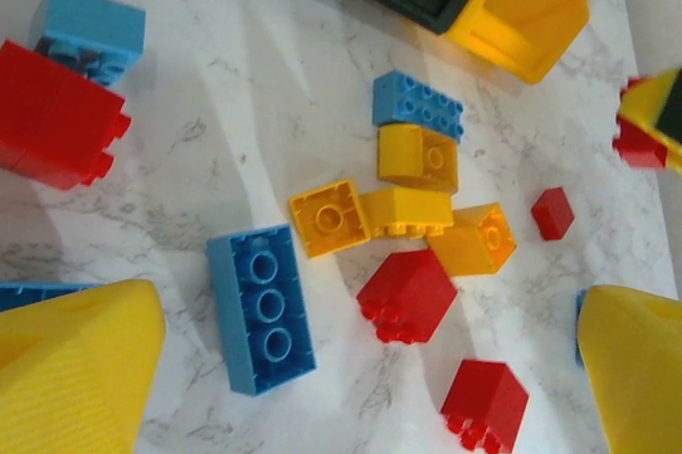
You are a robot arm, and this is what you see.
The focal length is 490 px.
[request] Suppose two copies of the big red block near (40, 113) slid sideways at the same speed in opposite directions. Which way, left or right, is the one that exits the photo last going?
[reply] Right
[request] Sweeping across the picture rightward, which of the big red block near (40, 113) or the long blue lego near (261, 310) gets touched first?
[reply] The big red block
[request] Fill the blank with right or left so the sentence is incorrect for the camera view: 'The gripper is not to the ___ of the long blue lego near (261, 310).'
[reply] Right
